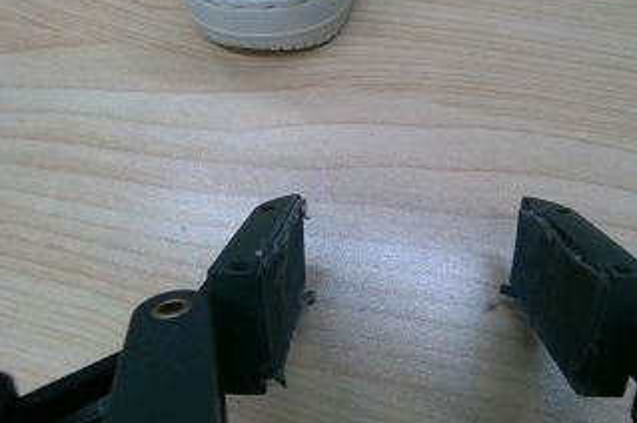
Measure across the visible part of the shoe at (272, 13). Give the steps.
Real size ≈ 5.1 cm
Endpoints: (190, 13), (350, 13)
Apparent size = 350 - 190 = 160 px
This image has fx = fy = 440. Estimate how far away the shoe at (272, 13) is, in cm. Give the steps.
Distance from the camera = focal length * real size / apparent size = 440 * 5.1 / 160 = 14.0 cm
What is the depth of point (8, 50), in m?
0.148
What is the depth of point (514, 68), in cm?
14.6
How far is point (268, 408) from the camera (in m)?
0.094
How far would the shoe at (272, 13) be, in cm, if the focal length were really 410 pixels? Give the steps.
Distance from the camera = focal length * real size / apparent size = 410 * 5.1 / 160 = 13.1 cm
